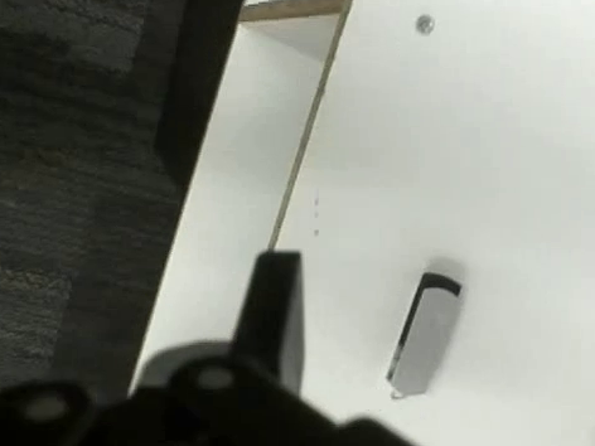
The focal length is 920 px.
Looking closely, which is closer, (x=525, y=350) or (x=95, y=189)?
(x=525, y=350)

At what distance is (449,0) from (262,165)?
314 millimetres

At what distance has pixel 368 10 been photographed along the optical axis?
14.93 inches

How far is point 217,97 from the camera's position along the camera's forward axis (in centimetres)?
67.0

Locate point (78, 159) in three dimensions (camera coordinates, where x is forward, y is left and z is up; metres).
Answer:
(1.140, 0.259, 0.076)

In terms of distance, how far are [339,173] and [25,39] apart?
2.648 ft

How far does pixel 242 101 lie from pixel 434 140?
0.296m

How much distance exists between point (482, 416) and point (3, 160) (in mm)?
835

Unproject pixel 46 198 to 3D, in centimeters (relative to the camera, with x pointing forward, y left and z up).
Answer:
(114.1, 29.8, 2.9)

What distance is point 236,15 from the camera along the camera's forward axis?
2.236ft

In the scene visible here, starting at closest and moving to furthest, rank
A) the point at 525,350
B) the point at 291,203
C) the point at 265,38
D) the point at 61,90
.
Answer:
the point at 291,203, the point at 525,350, the point at 265,38, the point at 61,90

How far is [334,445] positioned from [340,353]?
1.033 feet

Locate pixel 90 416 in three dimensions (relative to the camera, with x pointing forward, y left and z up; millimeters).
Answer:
(107, 23, -22)

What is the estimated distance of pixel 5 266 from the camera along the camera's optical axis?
1148 millimetres

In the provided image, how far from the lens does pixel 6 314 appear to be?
115.9cm

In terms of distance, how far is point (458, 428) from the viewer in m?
0.423

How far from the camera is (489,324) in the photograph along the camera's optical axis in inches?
16.41

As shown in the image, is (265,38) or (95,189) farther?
(95,189)

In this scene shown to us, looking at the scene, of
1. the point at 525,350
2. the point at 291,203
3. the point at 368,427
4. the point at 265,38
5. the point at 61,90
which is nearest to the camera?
the point at 368,427

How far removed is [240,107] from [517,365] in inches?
12.69

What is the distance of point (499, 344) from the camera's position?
16.54 inches

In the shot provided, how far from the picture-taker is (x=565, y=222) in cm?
41.5

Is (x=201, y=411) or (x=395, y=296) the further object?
(x=395, y=296)
